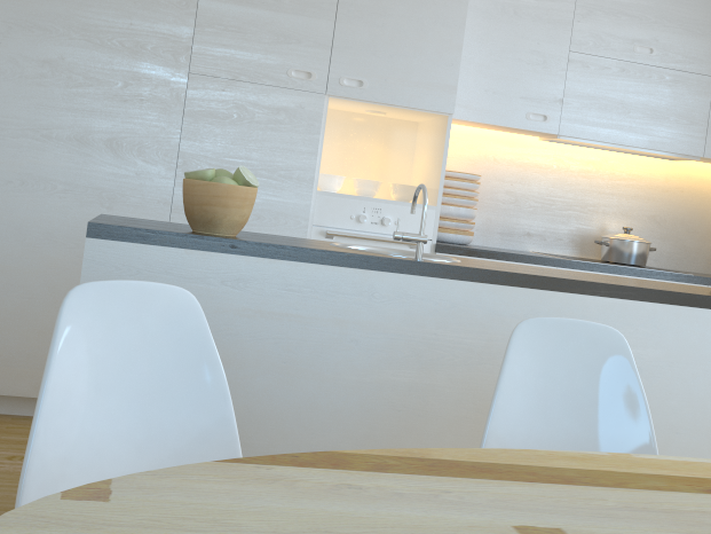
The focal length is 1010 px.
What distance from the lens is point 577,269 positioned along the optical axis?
4.79 meters

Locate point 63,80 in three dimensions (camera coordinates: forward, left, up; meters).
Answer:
(4.28, 1.22, 0.78)

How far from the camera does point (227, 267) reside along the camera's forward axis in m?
2.68

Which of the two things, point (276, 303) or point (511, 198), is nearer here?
point (276, 303)

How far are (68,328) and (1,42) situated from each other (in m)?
2.90

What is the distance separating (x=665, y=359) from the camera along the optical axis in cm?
294

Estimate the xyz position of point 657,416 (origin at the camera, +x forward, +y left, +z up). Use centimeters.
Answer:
(295, -89, -44)

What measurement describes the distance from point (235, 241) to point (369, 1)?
2.17 meters

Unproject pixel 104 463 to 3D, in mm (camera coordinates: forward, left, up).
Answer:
(1725, 415, -325)

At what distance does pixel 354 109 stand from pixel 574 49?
3.68ft

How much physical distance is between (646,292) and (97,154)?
8.09 feet

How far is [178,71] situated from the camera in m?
4.37

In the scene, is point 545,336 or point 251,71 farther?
point 251,71

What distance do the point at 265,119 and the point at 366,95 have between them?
471 mm

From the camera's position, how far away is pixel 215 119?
441cm

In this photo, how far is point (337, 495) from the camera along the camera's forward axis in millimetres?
1258

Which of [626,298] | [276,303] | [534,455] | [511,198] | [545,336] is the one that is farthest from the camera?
[511,198]

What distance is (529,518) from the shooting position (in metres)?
1.26

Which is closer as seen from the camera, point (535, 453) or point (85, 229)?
point (535, 453)

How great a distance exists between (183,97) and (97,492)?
339 centimetres

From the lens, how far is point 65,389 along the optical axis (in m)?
1.68

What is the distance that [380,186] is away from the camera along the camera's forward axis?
5.17 m

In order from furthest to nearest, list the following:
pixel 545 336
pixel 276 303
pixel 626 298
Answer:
pixel 626 298 → pixel 276 303 → pixel 545 336
